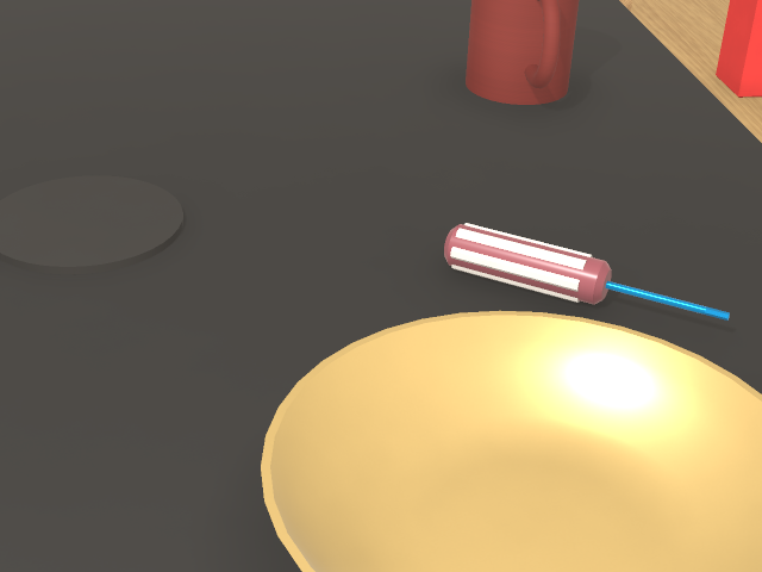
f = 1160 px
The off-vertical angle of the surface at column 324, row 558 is 46 degrees.
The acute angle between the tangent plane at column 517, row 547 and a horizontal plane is 0 degrees.
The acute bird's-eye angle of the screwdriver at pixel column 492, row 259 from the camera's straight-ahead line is 65 degrees.
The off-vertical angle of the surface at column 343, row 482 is 57 degrees.
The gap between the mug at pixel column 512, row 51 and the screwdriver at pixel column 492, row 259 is 0.17 metres.
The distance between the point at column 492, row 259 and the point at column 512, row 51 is 0.22 metres.
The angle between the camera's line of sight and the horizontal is 31 degrees.
